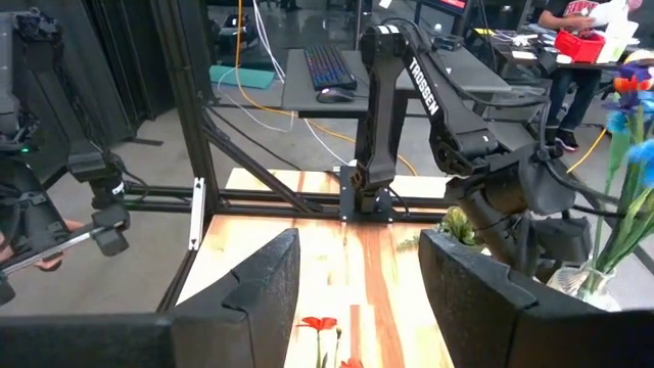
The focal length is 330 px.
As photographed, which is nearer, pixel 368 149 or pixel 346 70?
pixel 368 149

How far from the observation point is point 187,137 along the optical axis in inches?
25.79

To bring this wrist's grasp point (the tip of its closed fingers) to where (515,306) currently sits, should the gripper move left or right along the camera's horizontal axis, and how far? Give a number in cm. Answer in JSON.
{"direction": "right", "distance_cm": 2.2}

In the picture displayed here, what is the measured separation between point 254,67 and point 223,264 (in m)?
3.151

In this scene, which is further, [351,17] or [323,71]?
[351,17]

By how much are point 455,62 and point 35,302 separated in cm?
209.5

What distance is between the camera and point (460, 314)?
7.9cm

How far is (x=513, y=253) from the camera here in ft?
1.319

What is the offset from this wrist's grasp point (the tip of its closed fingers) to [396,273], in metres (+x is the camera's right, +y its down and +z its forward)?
(0.119, 0.163, 0.563)

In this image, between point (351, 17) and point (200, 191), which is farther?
point (351, 17)

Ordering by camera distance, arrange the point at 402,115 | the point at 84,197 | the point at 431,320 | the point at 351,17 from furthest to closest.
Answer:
the point at 351,17
the point at 84,197
the point at 402,115
the point at 431,320

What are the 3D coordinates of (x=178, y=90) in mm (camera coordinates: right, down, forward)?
(-280, -169, 593)

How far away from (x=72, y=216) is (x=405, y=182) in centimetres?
200.0

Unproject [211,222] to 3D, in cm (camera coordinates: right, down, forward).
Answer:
(-28.3, 8.8, 76.5)

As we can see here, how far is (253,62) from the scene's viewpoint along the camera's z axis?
342.9 centimetres

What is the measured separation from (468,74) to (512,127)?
211.7 centimetres

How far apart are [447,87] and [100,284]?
1.794 metres

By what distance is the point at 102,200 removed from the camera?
2.483 ft

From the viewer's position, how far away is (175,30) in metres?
0.531

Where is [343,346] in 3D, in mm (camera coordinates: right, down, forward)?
(18, 271, 551)

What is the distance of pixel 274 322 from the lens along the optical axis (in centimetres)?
7.4

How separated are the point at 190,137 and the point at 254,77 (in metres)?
2.899

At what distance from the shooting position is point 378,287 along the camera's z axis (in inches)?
25.27

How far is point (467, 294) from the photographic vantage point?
2.96 inches

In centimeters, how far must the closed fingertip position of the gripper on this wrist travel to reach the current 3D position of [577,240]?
37.3

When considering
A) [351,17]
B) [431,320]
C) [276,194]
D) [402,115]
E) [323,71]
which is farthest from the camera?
[351,17]

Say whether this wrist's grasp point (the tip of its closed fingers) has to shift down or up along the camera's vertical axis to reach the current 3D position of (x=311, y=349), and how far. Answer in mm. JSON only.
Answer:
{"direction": "down", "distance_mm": 255}
